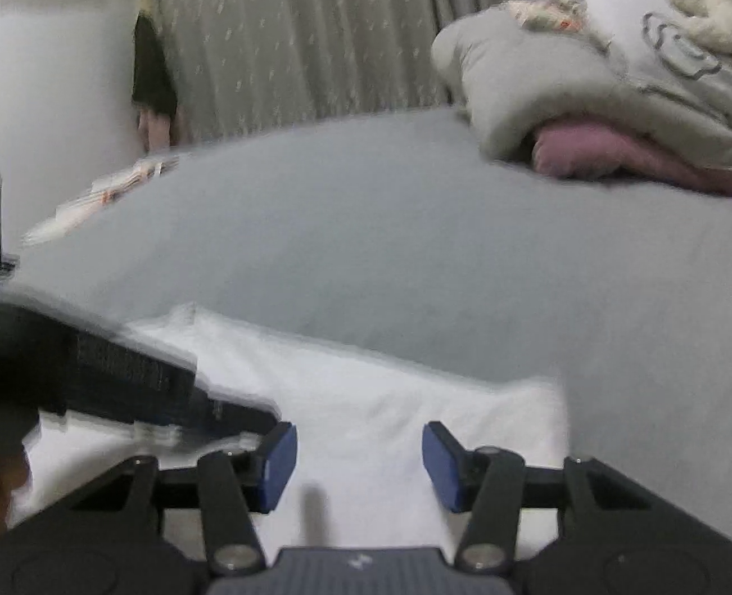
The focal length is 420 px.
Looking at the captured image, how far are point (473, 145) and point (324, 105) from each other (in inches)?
73.94

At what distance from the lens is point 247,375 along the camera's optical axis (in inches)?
9.77

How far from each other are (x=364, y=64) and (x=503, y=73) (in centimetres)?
193.5

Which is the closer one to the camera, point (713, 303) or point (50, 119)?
point (713, 303)

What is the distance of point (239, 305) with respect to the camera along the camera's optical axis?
34.3 cm

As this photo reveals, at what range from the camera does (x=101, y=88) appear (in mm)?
1926

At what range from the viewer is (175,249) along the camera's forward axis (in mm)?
506

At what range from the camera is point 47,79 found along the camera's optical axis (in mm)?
1516

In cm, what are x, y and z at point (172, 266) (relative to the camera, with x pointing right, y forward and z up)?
(-22.6, 45.3, 3.9)

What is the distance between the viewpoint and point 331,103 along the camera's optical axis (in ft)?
7.668

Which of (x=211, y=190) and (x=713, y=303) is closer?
(x=713, y=303)

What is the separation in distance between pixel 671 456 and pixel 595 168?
1.459 feet

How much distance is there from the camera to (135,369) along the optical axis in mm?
134

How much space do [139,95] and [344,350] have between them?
105.04 inches

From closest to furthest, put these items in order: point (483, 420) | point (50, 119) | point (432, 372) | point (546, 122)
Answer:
point (483, 420), point (432, 372), point (546, 122), point (50, 119)

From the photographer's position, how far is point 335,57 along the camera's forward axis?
7.132ft

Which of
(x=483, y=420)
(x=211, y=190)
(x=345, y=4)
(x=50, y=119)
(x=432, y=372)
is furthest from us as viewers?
(x=345, y=4)

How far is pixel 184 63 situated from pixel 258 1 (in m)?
0.645

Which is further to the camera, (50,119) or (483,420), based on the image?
(50,119)

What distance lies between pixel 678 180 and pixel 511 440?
0.513m

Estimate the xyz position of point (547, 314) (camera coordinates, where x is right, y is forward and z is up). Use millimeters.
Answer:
(120, 260, -10)

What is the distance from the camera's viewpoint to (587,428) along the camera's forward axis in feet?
0.574

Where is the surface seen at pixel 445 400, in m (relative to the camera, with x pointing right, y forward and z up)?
(0.040, 0.204, -0.051)
